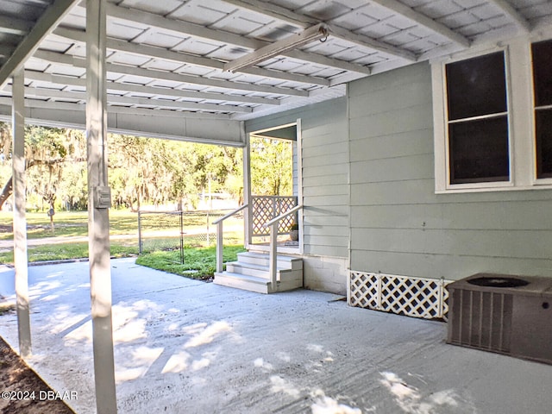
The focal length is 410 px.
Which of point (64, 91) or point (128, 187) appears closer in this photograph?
point (64, 91)

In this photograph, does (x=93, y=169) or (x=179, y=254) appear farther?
(x=179, y=254)

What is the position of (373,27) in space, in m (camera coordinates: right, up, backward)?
(0.89, 1.66, -3.79)

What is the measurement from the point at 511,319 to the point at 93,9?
3.83 m

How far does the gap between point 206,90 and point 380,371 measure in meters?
4.15

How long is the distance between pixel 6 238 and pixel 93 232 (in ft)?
50.9

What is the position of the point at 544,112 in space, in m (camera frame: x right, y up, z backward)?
(2.54, 0.89, -3.88)

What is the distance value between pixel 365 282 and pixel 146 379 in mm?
3028

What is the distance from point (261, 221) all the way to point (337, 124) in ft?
8.51

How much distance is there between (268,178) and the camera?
1581 centimetres

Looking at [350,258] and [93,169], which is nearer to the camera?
[93,169]

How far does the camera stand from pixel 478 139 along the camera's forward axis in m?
4.32

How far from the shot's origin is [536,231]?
3922 mm

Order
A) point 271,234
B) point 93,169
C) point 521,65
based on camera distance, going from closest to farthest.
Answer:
1. point 93,169
2. point 521,65
3. point 271,234

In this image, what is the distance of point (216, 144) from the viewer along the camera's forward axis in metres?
7.80

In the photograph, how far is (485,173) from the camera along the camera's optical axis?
4.27 m

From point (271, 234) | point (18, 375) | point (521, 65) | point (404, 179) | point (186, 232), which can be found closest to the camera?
point (18, 375)

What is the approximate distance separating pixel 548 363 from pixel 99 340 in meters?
3.35

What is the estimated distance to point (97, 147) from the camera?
229cm

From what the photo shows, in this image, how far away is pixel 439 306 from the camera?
4.58 m

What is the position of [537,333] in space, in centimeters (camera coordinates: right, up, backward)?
(215, -104, -338)

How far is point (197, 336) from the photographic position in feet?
13.7

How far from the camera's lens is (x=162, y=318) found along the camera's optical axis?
16.1ft
